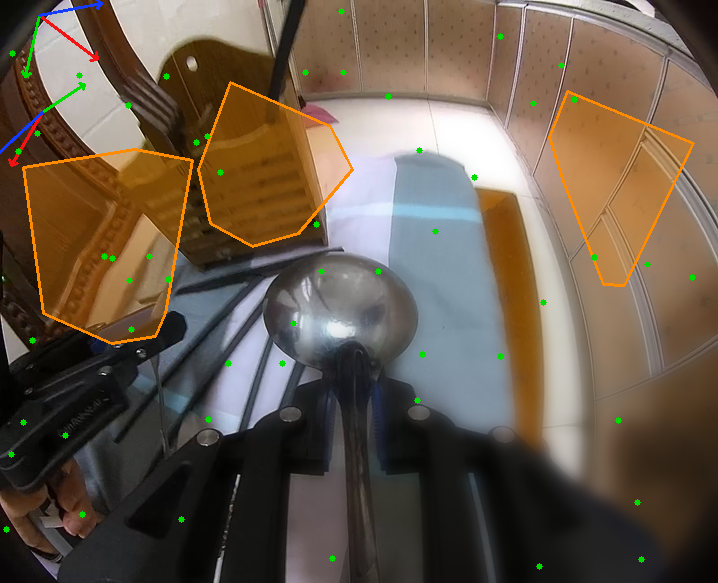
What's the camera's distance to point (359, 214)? 250 millimetres
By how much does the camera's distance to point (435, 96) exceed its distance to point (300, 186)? 1107 millimetres
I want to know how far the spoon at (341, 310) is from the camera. 120 millimetres
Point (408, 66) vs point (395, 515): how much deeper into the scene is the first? 1015 millimetres
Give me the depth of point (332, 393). 92 millimetres
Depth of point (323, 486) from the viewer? 143 millimetres
